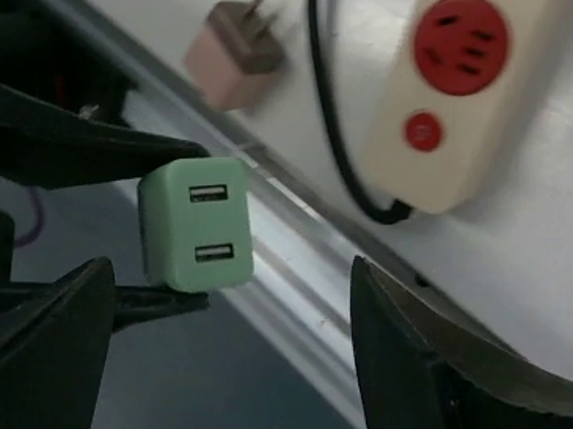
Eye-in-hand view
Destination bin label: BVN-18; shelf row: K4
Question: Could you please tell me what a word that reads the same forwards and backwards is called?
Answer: Such a word is called a palindrome.

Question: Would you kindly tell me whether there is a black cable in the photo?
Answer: Yes, there is.

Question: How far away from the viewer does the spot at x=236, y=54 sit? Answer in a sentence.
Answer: From the viewpoint of this photo, the spot at x=236, y=54 is 30.9 centimetres away.

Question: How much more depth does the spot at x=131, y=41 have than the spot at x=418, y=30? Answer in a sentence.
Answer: With the spot at x=418, y=30 set to zero depth, the spot at x=131, y=41 sits at 16.9 centimetres.

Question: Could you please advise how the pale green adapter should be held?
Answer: Gently by its sides.

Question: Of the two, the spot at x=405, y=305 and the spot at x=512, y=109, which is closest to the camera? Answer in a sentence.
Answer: Of the two, the spot at x=405, y=305 and the spot at x=512, y=109, the one nearest the camera is the spot at x=405, y=305.

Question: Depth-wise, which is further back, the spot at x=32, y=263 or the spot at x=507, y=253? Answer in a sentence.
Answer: Given the spot at x=32, y=263 and the spot at x=507, y=253, the farther one from the lens is the spot at x=32, y=263.

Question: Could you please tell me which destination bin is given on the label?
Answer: The destination bin is BVN-18.

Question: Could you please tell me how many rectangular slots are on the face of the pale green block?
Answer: There are two rectangular slots on it.

